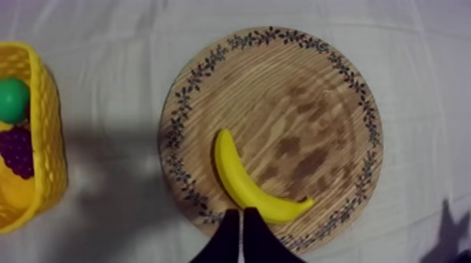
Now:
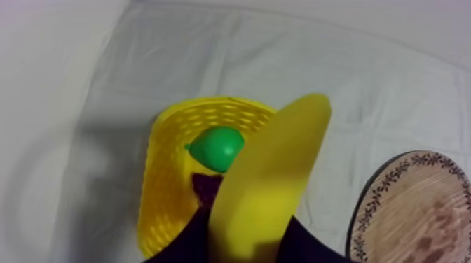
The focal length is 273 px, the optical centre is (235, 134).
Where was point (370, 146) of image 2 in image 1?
[169, 45]
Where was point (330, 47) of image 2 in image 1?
out of view
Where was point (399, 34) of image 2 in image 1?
out of view
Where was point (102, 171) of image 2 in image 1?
out of view
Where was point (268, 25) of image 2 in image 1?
out of view
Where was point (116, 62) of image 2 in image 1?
out of view
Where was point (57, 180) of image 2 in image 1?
out of view
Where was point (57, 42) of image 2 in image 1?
out of view
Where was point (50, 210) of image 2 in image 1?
out of view
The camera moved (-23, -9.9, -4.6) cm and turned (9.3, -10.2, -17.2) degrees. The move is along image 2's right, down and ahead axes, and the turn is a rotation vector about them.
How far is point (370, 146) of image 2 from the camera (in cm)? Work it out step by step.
Same point in image 1: (169, 45)
Lens distortion: too large to triangulate
Estimated depth ≈ 43.3 cm
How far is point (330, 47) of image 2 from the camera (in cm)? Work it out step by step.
Same point in image 1: out of view, so can't triangulate
Estimated depth ≈ 48.2 cm
